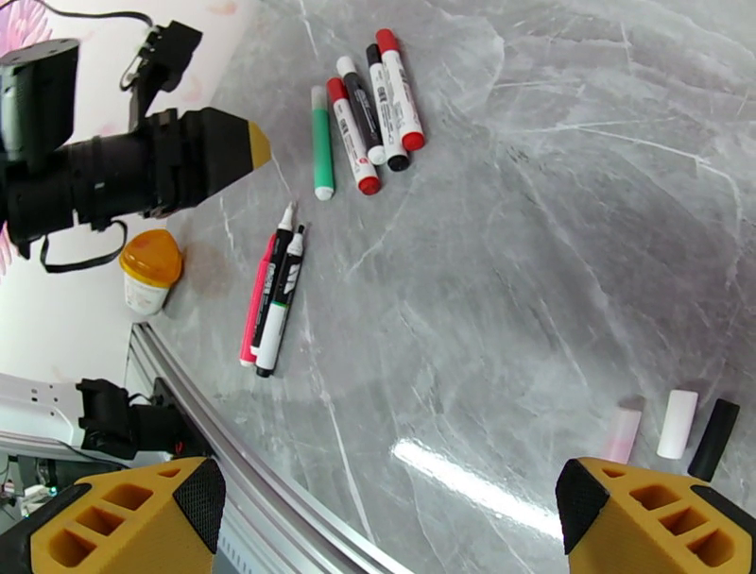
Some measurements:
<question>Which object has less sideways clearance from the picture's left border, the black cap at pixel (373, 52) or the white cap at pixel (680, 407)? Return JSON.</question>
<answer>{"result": "the black cap"}</answer>
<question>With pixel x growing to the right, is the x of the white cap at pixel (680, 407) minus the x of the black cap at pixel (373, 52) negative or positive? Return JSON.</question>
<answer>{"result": "positive"}</answer>
